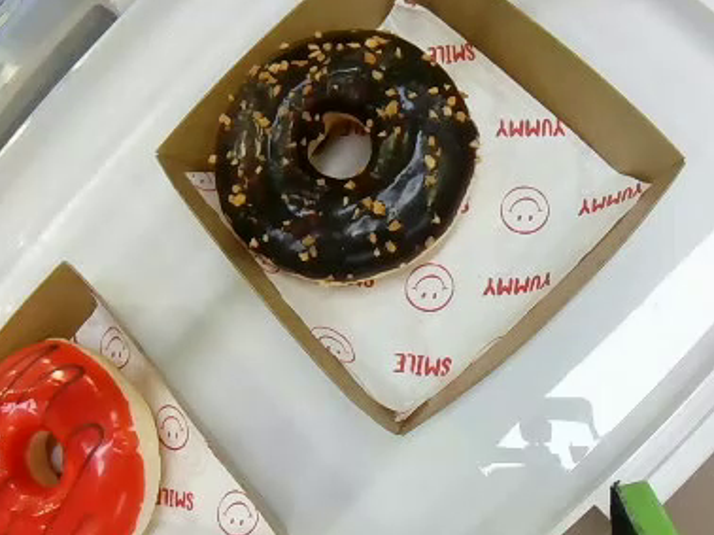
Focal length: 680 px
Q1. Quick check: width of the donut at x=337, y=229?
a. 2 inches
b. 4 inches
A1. b. 4 inches

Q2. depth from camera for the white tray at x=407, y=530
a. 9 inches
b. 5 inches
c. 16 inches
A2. a. 9 inches

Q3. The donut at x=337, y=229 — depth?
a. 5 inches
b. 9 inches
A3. b. 9 inches

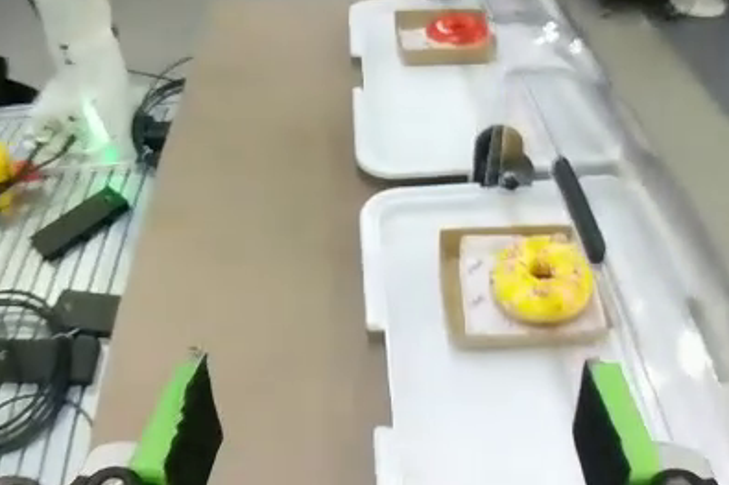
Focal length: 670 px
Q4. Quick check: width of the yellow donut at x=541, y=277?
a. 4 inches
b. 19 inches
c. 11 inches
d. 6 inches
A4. a. 4 inches

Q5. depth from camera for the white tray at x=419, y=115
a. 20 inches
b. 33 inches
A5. b. 33 inches

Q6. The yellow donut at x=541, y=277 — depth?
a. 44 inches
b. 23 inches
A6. b. 23 inches

